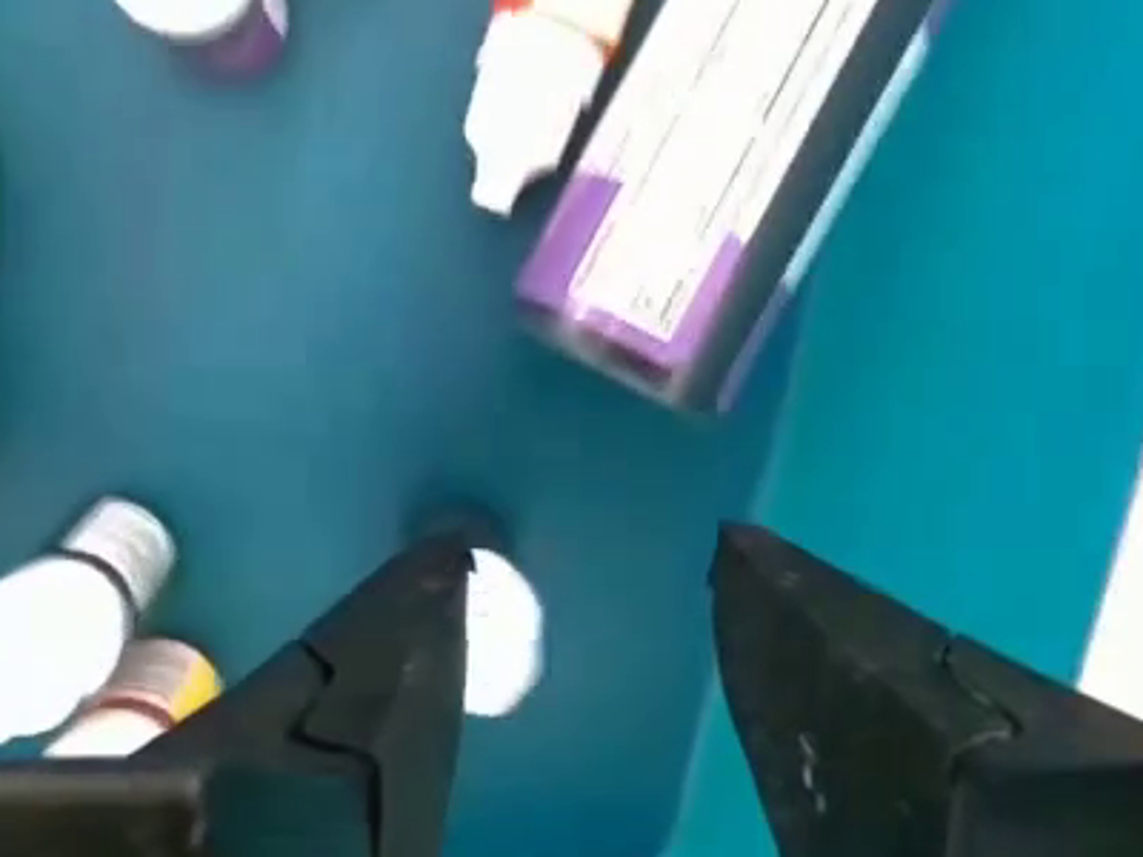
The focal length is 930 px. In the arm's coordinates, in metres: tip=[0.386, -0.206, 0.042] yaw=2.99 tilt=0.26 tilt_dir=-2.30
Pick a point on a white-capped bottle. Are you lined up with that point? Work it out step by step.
White-capped bottle: at (495, 635)
Where the gripper would land: (514, 458)
Offset right in the picture ~ -0.009 m
Offset up in the picture ~ -0.016 m
Picture right, in the arm's axes = (cos(yaw), sin(yaw)) = (cos(2.99), sin(2.99)) = (-0.989, 0.151)
Picture up, in the arm's axes = (-sin(yaw), cos(yaw)) = (-0.151, -0.989)
Move = offset right * picture right + offset up * picture up = -0.009 * (-0.989, 0.151) + (-0.016) * (-0.151, -0.989) = (0.011, 0.014) m
Goal = tip + move = (0.386, -0.206) + (0.011, 0.014) = (0.397, -0.192) m
Length of the move = sqrt(0.011**2 + 0.014**2) = 0.018 m
Lined up (within 0.02 m)? 0.018 < 0.02, so yes
